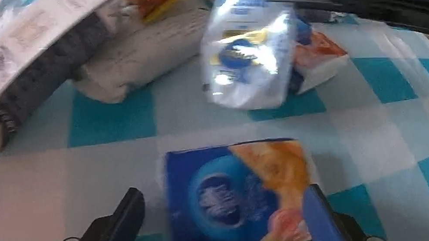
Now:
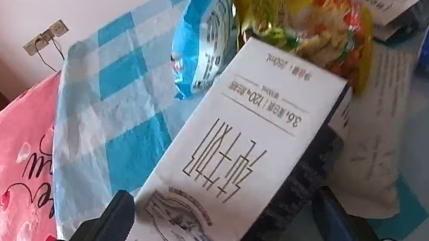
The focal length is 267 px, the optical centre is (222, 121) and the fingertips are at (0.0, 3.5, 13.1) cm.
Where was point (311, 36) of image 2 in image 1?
out of view
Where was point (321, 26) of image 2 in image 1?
out of view
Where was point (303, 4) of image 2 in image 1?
out of view
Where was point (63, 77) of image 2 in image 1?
out of view
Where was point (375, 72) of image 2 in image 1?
[178, 17]
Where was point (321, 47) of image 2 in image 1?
out of view
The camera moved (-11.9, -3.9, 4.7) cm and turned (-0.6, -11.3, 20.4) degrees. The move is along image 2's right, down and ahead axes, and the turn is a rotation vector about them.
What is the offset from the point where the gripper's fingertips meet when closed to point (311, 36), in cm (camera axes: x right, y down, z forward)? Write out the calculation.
Match in image 1: out of view, so can't triangulate
Depth by eye ≈ 14.1 cm
Right of the camera ≈ 5.0 cm
Down from the camera ≈ -4.9 cm
Offset = (right, down, depth) - fingertips = (5.0, -4.9, 14.1) - (0.0, 3.5, 13.1) = (5.0, -8.4, 1.0) cm
If I closed now, would that point be between the fingertips? no
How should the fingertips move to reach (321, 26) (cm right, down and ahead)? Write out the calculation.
Match in image 1: out of view, so can't triangulate
Depth by eye ≈ 14.3 cm
Right of the camera ≈ 5.8 cm
Down from the camera ≈ -5.6 cm
Offset = (right, down, depth) - fingertips = (5.8, -5.6, 14.3) - (0.0, 3.5, 13.1) = (5.8, -9.1, 1.2) cm
If I closed now, would that point be between the fingertips? no
